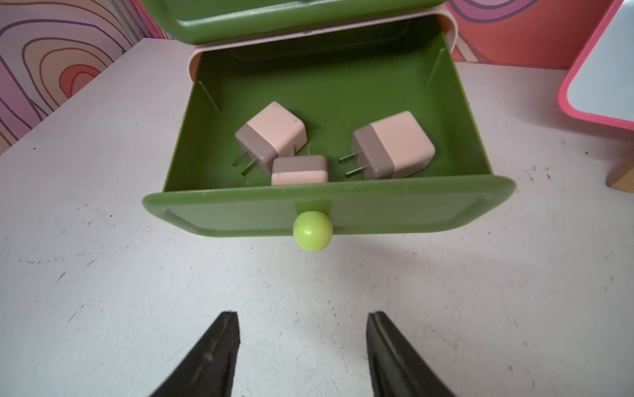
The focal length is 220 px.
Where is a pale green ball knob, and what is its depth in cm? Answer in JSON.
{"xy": [311, 226], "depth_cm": 12.1}
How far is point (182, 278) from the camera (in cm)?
23.4
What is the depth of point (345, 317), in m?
0.196
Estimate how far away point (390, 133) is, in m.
0.159
